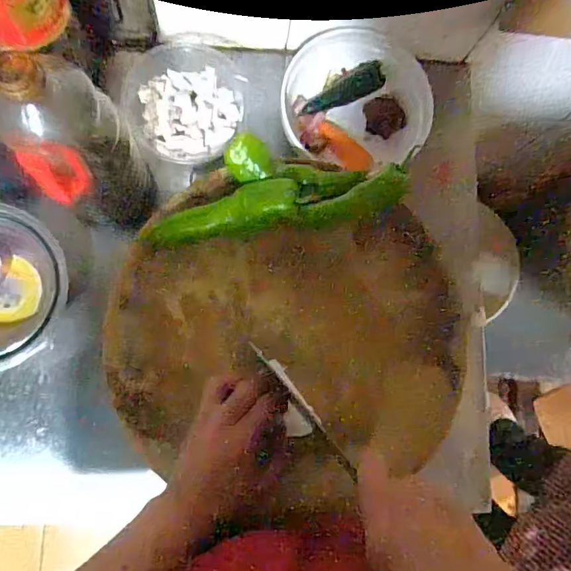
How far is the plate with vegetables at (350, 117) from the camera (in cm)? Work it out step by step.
Opposite edges: (280, 96), (433, 97)
Real size ≈ 19.2 cm
Size in pixels = sqrt((433 - 280)^2 + (97 - 96)^2) = 153 px
Focal length ≈ 500 px
Depth = focal length * real size / size in pixels = 500 * 19.2 / 153 = 62.7 cm
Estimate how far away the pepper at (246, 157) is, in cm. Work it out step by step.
Opposite edges: (223, 159), (274, 159)
Real size ≈ 5.3 cm
Size in pixels = 274 - 223 = 51 px
Depth = focal length * real size / size in pixels = 500 * 5.3 / 51 = 52.0 cm
